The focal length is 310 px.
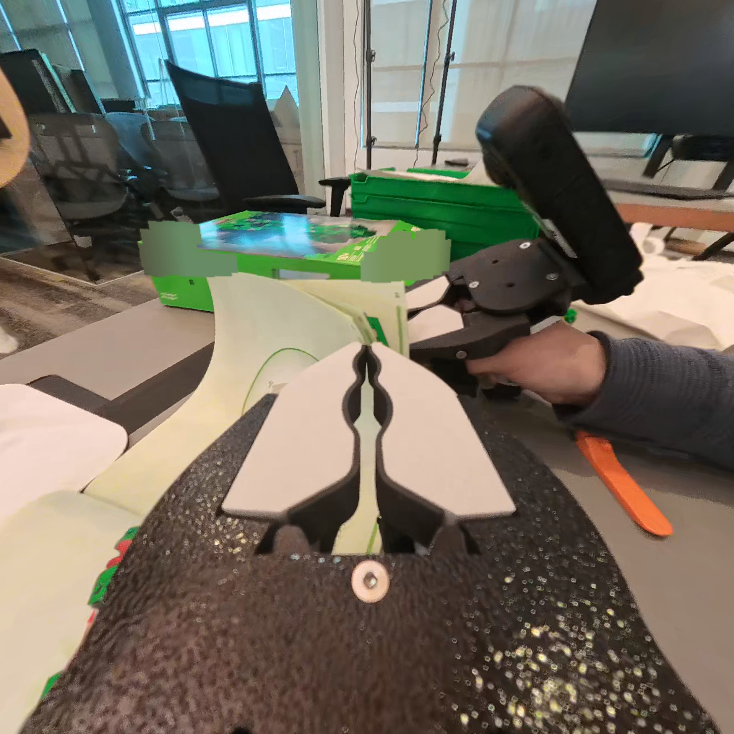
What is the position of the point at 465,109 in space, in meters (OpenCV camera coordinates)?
(1.054, -2.742, 3.284)

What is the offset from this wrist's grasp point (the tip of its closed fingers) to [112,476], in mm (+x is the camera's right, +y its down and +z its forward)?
(-157, 77, 46)

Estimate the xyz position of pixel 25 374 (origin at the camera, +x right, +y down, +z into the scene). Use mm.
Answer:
(-302, 6, 272)

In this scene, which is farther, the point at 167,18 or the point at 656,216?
the point at 167,18

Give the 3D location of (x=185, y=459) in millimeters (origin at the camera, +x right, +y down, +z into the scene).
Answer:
(-119, 60, 202)

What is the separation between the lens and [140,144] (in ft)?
9.127

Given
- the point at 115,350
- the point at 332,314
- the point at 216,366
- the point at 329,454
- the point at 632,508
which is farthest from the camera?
the point at 115,350

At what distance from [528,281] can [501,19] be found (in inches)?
169.59

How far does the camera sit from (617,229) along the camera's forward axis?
148 mm

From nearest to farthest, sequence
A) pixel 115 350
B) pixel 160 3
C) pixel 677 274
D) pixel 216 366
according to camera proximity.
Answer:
pixel 216 366 < pixel 115 350 < pixel 677 274 < pixel 160 3

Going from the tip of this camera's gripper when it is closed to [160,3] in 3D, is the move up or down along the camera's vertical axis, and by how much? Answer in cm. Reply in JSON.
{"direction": "up", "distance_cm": 451.0}

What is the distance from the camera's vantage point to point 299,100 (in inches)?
136.32

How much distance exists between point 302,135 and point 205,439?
446.2 centimetres

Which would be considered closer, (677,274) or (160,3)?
(677,274)

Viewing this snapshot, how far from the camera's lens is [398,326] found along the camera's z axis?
0.150 m

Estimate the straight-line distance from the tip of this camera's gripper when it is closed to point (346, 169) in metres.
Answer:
4.645

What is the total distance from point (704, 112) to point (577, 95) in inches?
26.85

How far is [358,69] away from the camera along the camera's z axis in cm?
341.5

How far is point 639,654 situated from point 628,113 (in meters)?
2.889

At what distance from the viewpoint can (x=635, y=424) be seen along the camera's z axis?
0.655 feet

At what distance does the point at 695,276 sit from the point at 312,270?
457mm

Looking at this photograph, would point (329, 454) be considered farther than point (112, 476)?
No

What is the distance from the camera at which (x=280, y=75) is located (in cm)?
377.5

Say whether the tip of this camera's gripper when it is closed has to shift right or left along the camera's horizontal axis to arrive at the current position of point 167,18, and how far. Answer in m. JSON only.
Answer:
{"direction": "left", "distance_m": 2.540}

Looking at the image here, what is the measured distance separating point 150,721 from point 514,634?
4.8 cm

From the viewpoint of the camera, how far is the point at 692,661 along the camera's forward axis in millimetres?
131

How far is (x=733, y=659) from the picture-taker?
13.2cm
